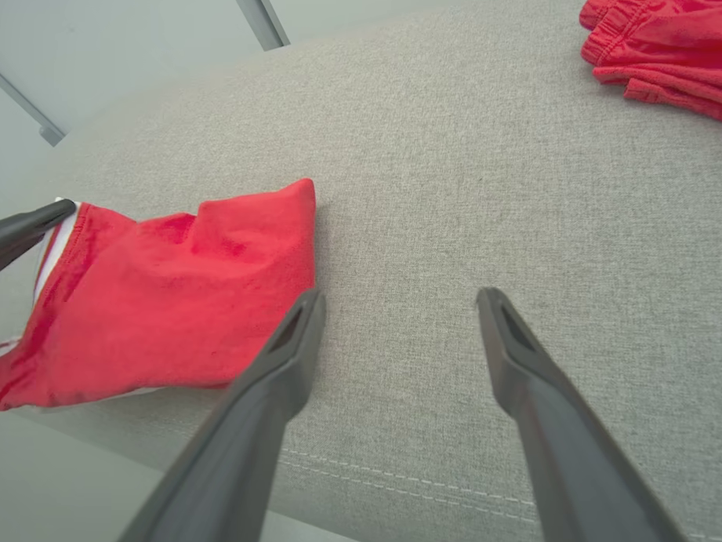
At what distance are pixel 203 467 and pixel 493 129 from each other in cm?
22.8

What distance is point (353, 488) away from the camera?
194mm

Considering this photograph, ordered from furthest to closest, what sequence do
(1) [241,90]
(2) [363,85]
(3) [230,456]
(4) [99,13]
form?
1. (4) [99,13]
2. (1) [241,90]
3. (2) [363,85]
4. (3) [230,456]

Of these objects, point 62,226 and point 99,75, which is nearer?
point 62,226

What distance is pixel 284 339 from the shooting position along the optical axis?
0.302 ft

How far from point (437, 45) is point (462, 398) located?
0.900 feet

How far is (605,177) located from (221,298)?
207 millimetres

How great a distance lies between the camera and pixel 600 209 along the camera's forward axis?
181 millimetres

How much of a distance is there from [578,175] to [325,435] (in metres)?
0.190

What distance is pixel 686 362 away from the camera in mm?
143

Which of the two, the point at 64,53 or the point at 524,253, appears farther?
the point at 64,53

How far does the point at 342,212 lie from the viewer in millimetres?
247

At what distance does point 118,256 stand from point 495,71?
0.873ft

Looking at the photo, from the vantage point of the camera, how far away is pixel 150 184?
1.251ft

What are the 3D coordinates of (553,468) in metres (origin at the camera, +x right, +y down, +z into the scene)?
(0.032, 0.033, 0.062)

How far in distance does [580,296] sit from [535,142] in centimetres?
9.4

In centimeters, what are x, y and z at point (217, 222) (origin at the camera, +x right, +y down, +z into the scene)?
(-8.3, -2.8, 23.0)

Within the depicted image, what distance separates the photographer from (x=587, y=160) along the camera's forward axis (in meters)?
0.195

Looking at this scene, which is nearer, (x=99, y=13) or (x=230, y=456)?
(x=230, y=456)

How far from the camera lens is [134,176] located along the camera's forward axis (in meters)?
0.409

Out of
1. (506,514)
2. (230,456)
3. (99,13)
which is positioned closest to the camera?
(230,456)

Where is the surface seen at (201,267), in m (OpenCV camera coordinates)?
(-0.086, -0.002, 0.218)

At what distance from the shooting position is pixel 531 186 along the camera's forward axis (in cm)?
19.9
